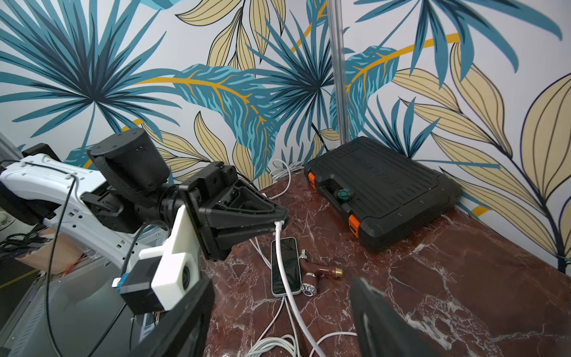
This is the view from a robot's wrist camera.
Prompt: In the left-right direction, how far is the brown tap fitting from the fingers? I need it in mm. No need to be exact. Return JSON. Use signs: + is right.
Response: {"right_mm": 79}

